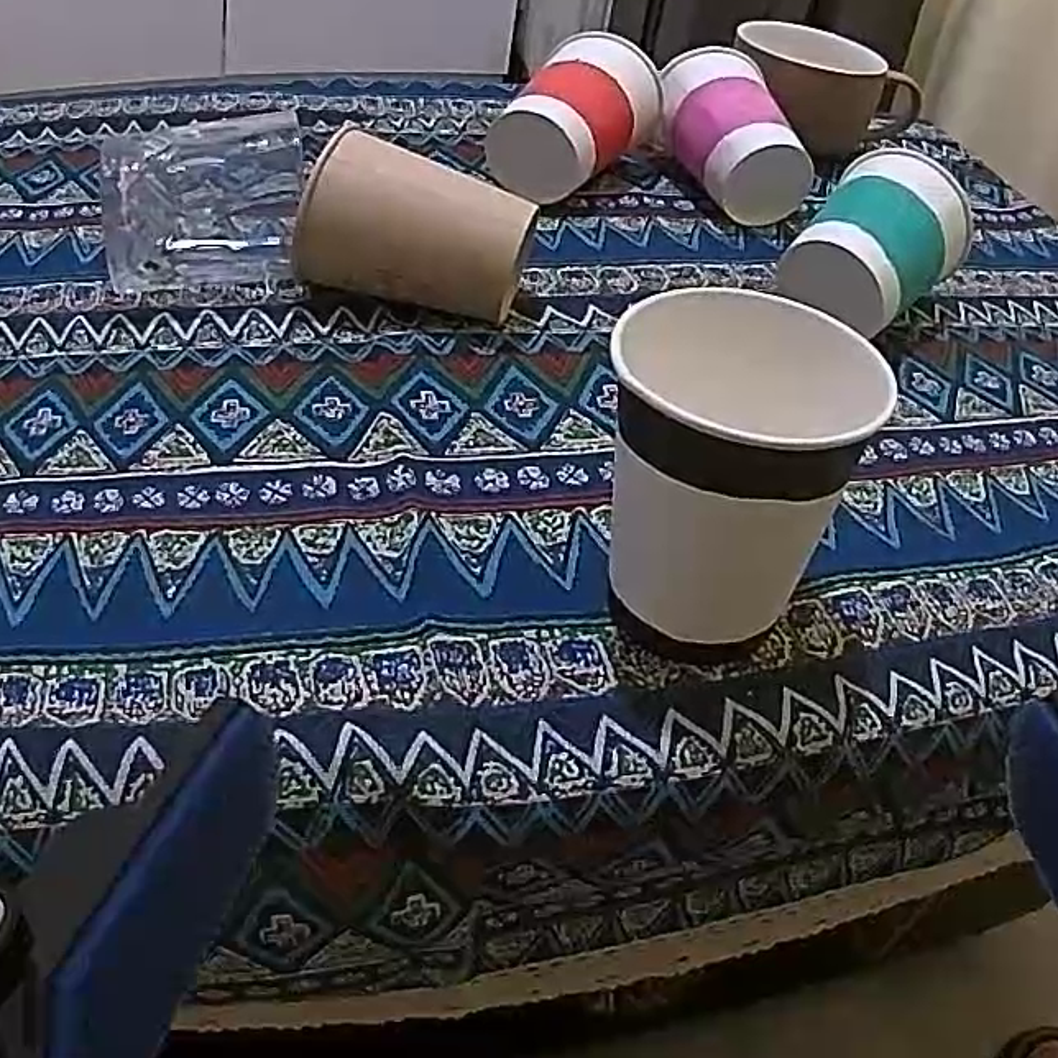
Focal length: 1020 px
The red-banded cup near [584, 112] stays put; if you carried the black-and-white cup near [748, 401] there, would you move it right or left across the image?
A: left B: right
A
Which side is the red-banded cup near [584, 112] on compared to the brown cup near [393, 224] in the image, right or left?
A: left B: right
B
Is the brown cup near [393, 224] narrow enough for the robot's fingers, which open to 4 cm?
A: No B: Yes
A
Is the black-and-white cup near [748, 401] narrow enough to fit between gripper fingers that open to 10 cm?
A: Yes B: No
A
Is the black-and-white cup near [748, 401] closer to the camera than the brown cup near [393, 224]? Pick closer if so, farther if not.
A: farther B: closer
B
